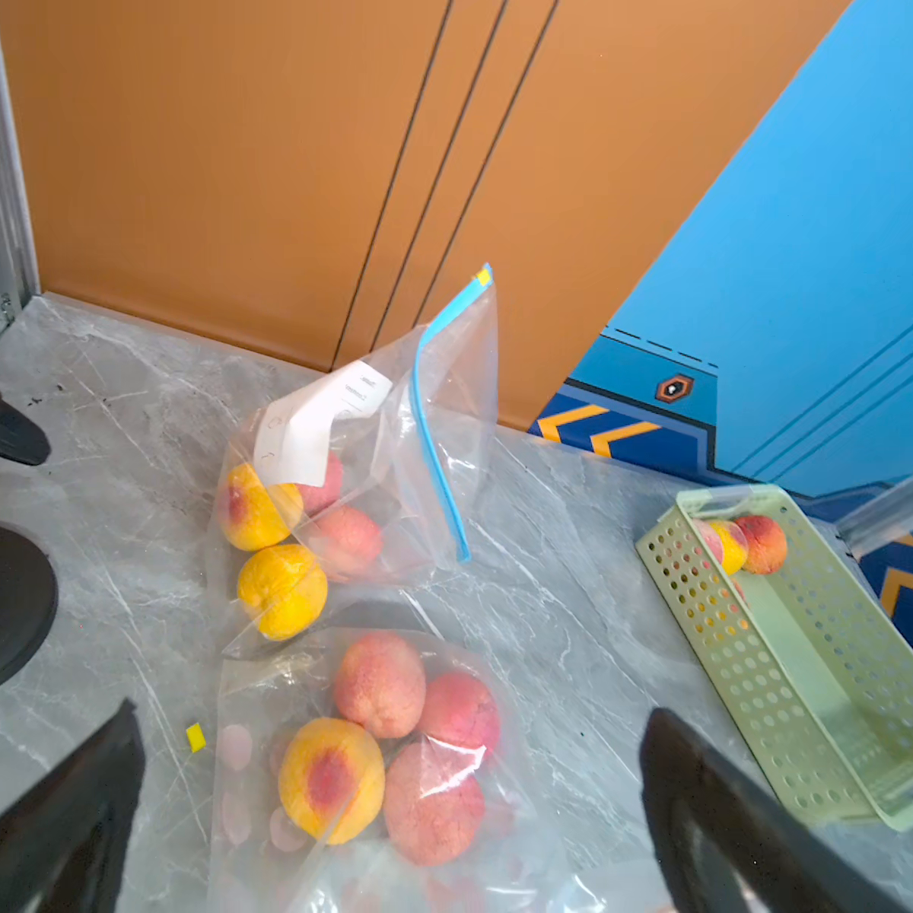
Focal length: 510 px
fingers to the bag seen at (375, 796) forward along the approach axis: 129 mm.
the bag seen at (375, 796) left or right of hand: Left.
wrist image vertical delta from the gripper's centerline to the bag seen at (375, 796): Down 236 mm.
